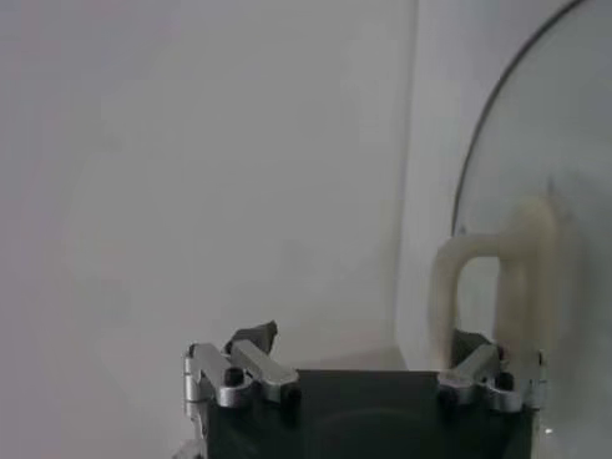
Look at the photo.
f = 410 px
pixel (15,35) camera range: 396 mm
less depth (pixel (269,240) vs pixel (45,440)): Pixel (269,240)
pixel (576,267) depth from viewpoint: 172 mm
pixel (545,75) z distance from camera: 189 mm
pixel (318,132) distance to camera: 435 mm
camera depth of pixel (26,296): 484 mm
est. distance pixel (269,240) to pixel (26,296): 278 mm
